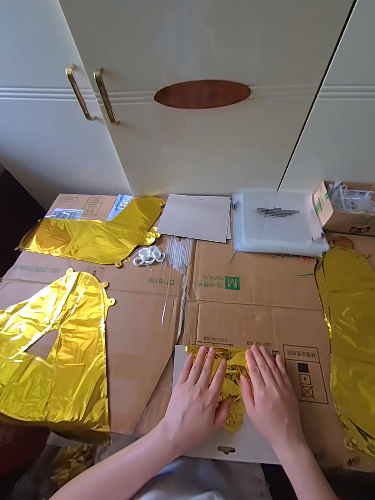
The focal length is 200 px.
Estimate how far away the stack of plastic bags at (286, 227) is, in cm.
55.8
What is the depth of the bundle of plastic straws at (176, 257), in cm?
52.2
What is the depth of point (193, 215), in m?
0.585
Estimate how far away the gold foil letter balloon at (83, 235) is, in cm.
60.1
